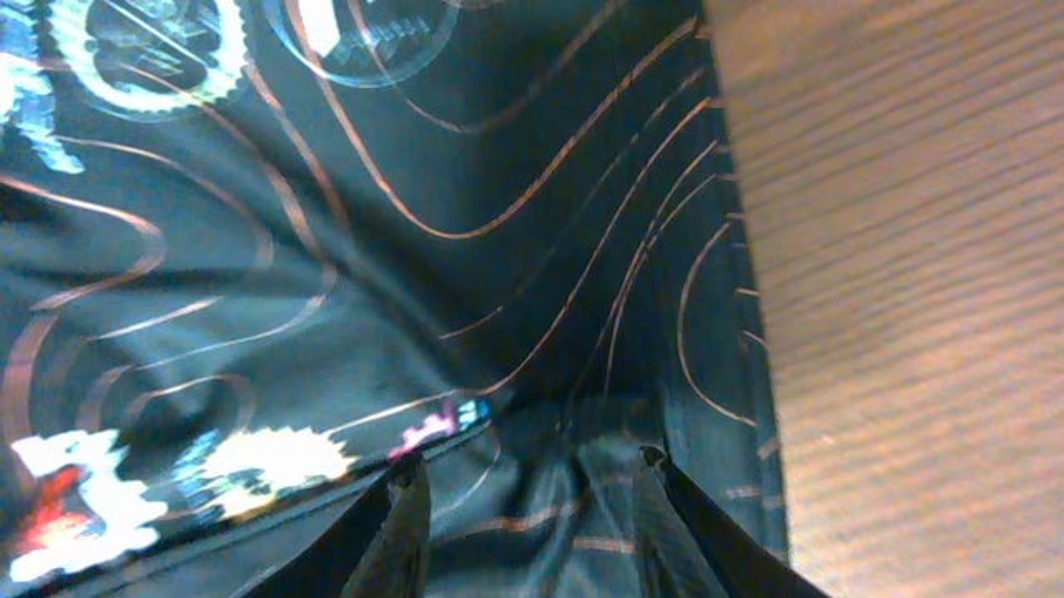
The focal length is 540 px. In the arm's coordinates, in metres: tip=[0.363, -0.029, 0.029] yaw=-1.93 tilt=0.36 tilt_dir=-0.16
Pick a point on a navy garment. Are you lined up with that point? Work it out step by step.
Navy garment: pixel (374, 251)
Spot straight below the gripper: (537, 431)
Error right in the picture ≈ -0.038 m
Error up in the picture ≈ 0.042 m
Picture right, in the arm's axes = (cos(yaw), sin(yaw)) = (cos(-1.93), sin(-1.93)) = (-0.352, -0.936)
Picture up, in the arm's axes = (-sin(yaw), cos(yaw)) = (0.936, -0.352)
Move = error right × picture right + error up × picture up = -0.038 × (-0.352, -0.936) + 0.042 × (0.936, -0.352) = (0.053, 0.021) m
New position = tip + move = (0.363, -0.029) + (0.053, 0.021) = (0.416, -0.008) m
Length of the move = √(0.053² + 0.021²) = 0.057 m
Lined up (within 0.02 m)? 0.057 ≥ 0.02, so no
